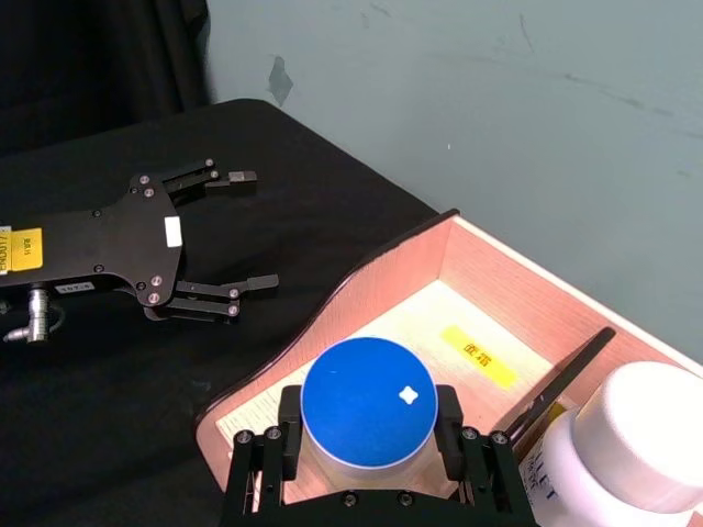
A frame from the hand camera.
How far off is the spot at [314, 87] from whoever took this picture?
The distance from the camera to the spot at [314, 87] is 602 millimeters.
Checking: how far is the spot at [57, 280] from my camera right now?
The distance from the camera to the spot at [57, 280] comes out to 228 millimeters.
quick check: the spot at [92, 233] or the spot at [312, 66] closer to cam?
Comparing how far the spot at [92, 233] and the spot at [312, 66] are from the camera, the nearer is the spot at [92, 233].
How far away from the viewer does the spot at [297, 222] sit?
From the lens, the spot at [297, 222] is about 483 millimeters away.
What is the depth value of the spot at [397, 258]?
The depth of the spot at [397, 258] is 251 millimeters.
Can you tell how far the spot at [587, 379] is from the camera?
Measured from the camera, the spot at [587, 379] is 235 millimeters away.
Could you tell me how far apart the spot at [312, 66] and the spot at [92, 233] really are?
The distance from the spot at [312, 66] to the spot at [92, 233] is 438 millimeters.
